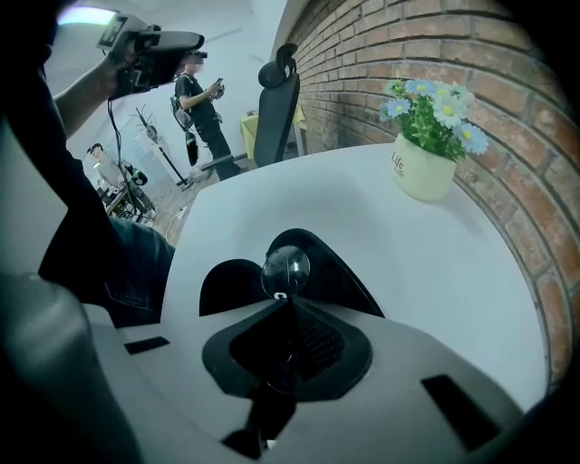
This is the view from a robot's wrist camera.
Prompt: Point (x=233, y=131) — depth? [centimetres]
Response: 185.9 centimetres.

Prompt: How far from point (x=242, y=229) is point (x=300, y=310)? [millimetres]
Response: 154 millimetres.

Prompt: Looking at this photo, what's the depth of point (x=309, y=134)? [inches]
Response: 48.0 inches.

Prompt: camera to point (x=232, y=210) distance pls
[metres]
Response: 0.240 metres.

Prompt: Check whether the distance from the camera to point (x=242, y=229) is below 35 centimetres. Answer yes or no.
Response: Yes.

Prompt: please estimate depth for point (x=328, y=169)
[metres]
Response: 0.268 metres.

